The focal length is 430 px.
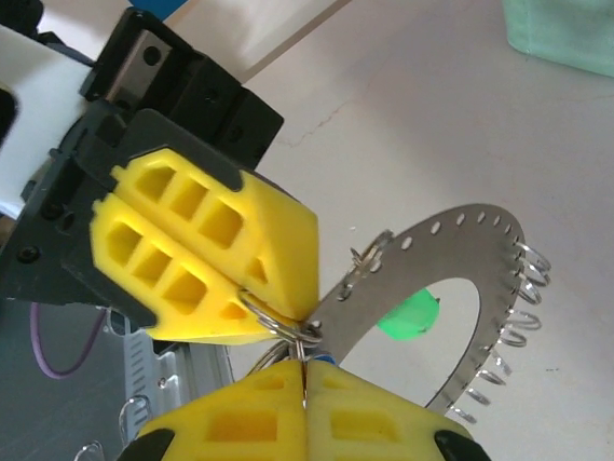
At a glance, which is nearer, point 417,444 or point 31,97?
point 417,444

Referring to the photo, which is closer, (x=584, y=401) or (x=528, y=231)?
(x=584, y=401)

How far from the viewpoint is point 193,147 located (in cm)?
11.1

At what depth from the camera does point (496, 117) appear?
0.386 metres

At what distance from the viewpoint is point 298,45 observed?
62.6 cm

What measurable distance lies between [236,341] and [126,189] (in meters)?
0.052

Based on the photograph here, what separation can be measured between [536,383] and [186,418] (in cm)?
26.9

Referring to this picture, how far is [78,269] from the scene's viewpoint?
119 millimetres

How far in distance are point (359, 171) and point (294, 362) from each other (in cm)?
36.3

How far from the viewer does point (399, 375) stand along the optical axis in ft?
1.028

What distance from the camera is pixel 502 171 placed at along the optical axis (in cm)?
35.7

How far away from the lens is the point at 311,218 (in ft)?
0.391

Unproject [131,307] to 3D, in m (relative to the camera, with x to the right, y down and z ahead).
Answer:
(-0.048, 0.021, 0.113)

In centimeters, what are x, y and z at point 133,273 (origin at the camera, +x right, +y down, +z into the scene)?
(-4.7, 1.2, 11.3)

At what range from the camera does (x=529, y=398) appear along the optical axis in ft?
0.875

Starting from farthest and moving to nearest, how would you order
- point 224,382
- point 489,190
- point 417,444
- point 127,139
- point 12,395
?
point 12,395, point 224,382, point 489,190, point 127,139, point 417,444

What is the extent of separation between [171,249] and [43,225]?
50mm
